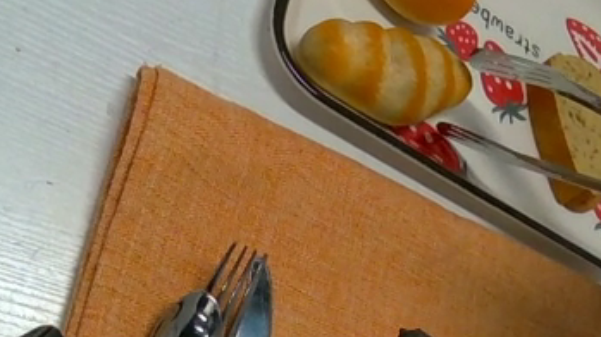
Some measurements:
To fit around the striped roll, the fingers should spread 5.8 centimetres.
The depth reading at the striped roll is 38.6 centimetres.
